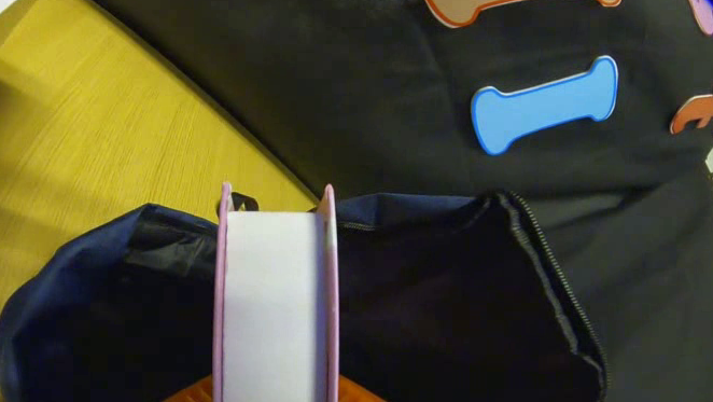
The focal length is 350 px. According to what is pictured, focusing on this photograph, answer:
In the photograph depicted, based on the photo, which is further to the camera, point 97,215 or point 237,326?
point 97,215

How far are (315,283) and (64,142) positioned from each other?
25.8 cm

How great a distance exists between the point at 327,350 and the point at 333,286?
0.022m

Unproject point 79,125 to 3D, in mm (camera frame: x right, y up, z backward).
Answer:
(-232, 83, -221)

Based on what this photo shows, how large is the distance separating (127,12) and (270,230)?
1.329 feet

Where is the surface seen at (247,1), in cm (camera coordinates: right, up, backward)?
(-9.9, 24.4, -29.7)

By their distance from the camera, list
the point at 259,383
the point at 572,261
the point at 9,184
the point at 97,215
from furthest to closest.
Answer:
1. the point at 572,261
2. the point at 97,215
3. the point at 9,184
4. the point at 259,383

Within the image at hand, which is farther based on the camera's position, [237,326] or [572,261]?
[572,261]

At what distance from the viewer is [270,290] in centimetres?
9.6

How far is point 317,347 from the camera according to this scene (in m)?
0.093

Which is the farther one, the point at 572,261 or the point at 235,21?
the point at 572,261

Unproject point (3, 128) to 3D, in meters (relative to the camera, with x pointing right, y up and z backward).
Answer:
(-0.250, 0.073, -0.148)

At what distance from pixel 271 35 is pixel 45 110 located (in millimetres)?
251

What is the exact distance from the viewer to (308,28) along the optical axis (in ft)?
1.101

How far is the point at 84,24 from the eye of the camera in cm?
24.3

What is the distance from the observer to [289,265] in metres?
0.100

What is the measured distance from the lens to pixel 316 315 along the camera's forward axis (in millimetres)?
96

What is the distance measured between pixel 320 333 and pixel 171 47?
42.4 cm

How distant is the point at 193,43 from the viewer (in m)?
0.344

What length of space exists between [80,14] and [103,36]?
1.87 inches

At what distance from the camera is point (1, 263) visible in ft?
0.418

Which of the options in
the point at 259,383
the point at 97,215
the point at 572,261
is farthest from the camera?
the point at 572,261

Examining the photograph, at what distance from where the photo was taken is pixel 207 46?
0.350 m
